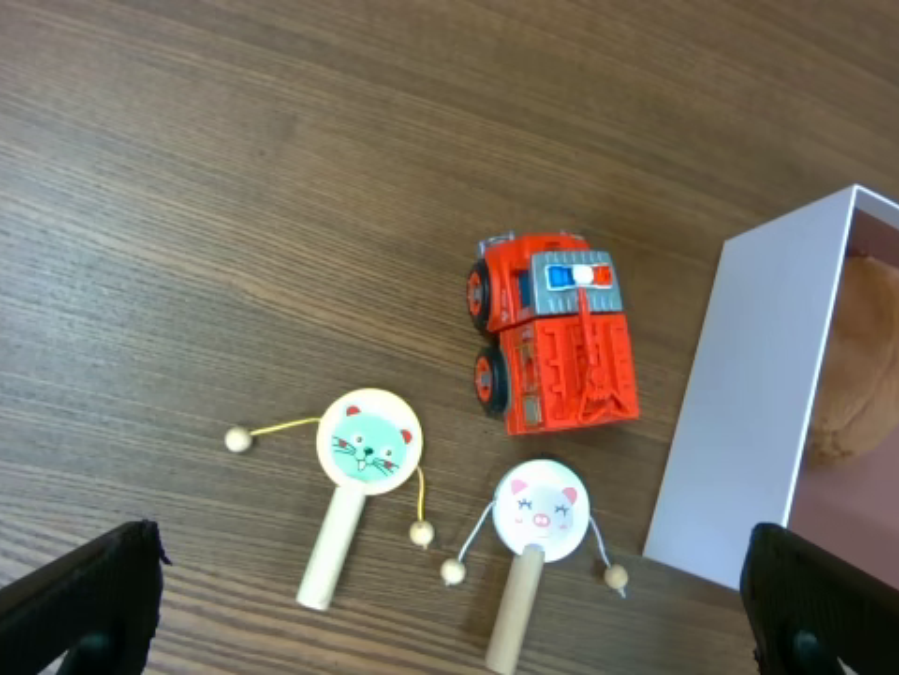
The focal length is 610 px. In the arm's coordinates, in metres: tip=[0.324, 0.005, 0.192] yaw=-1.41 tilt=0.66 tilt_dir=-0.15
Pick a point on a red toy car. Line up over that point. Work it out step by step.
Red toy car: pixel (544, 297)
Spot straight below the gripper: (354, 480)
Offset right in the picture ≈ 0.072 m
Offset up in the picture ≈ 0.078 m
Picture right, in the arm's axes = (cos(yaw), sin(yaw)) = (cos(-1.41), sin(-1.41)) = (0.160, -0.987)
Picture up, in the arm's axes = (-sin(yaw), cos(yaw)) = (0.987, 0.160)
Move = offset right × picture right + offset up × picture up = 0.072 × (0.160, -0.987) + 0.078 × (0.987, 0.160) = (0.089, -0.059) m
Target = tip + move = (0.324, 0.005) + (0.089, -0.059) = (0.413, -0.054) m
Distance to move = √(0.089² + (-0.059)²) = 0.107 m
Lined up already (within 0.02 m)? 0.107 ≥ 0.02, so no
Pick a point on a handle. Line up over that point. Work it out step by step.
Handle: pixel (336, 533)
Spot straight below the gripper: (354, 480)
Offset right in the picture ≈ -0.007 m
Offset up in the picture ≈ -0.023 m
Picture right, in the arm's axes = (cos(yaw), sin(yaw)) = (cos(-1.41), sin(-1.41)) = (0.160, -0.987)
Picture up, in the arm's axes = (-sin(yaw), cos(yaw)) = (0.987, 0.160)
Move = offset right × picture right + offset up × picture up = -0.007 × (0.160, -0.987) + (-0.023) × (0.987, 0.160) = (-0.024, 0.003) m
Target = tip + move = (0.324, 0.005) + (-0.024, 0.003) = (0.300, 0.008) m
Distance to move = √((-0.024)² + 0.003²) = 0.024 m
Lined up already (within 0.02 m)? 0.024 ≥ 0.02, so no
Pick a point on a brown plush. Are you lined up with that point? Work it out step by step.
Brown plush: pixel (881, 345)
Spot straight below the gripper: (354, 480)
Offset right in the picture ≈ 0.228 m
Offset up in the picture ≈ 0.063 m
Picture right, in the arm's axes = (cos(yaw), sin(yaw)) = (cos(-1.41), sin(-1.41)) = (0.160, -0.987)
Picture up, in the arm's axes = (-sin(yaw), cos(yaw)) = (0.987, 0.160)
Move = offset right × picture right + offset up × picture up = 0.228 × (0.160, -0.987) + 0.063 × (0.987, 0.160) = (0.099, -0.215) m
Target = tip + move = (0.324, 0.005) + (0.099, -0.215) = (0.423, -0.210) m
Distance to move = √(0.099² + (-0.215)²) = 0.237 m
Lined up (within 0.02 m)? 0.237 ≥ 0.02, so no
